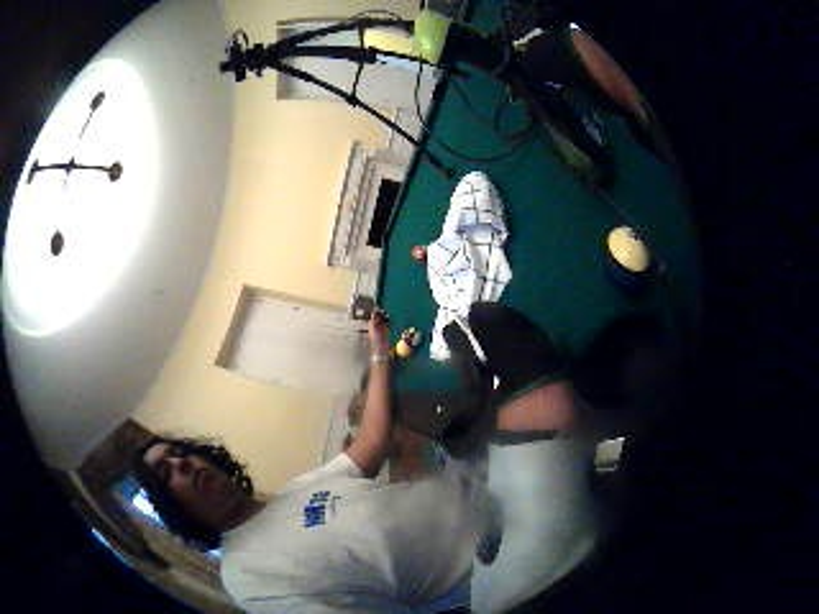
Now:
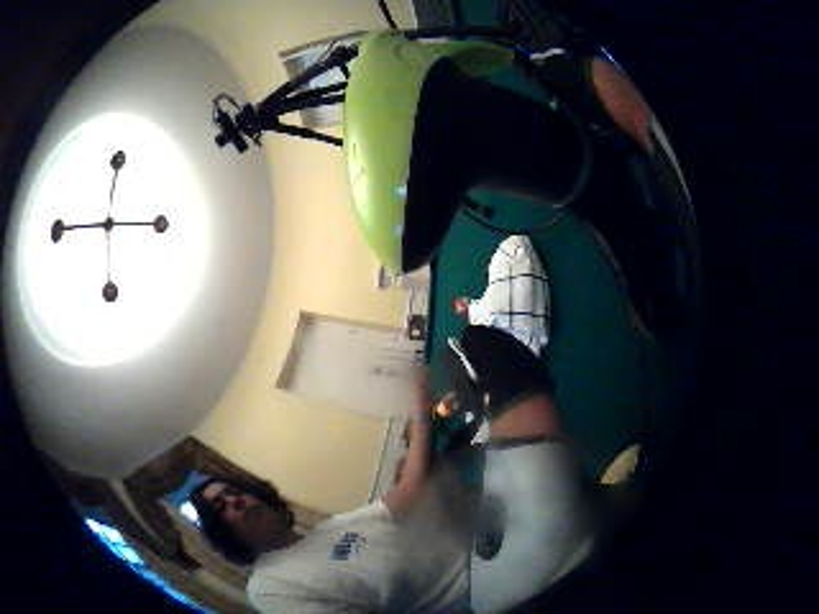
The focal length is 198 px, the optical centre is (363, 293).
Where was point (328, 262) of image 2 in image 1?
[279, 235]
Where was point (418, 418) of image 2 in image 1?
[378, 358]
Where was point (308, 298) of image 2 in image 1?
[252, 271]
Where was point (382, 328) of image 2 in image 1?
[327, 308]
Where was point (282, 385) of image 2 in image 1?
[222, 363]
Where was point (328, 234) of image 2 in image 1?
[283, 206]
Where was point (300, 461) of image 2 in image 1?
[243, 444]
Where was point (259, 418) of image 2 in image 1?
[198, 398]
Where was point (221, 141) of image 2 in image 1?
[224, 68]
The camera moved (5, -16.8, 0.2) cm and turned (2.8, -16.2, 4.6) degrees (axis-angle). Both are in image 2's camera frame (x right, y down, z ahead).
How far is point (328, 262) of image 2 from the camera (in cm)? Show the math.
In image 1: (279, 235)
Lens distortion: small
Without the rotation = (279, 235) rotated by (-2.8, 16.2, -4.6) degrees = (336, 253)
Disparity in y = 253 - 262 = -9 px, too small to triangulate
Depth ≈ 314.6 cm
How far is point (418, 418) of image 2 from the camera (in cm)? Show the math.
In image 1: (378, 358)
Lens distortion: too large to triangulate
Depth ≈ 54.1 cm
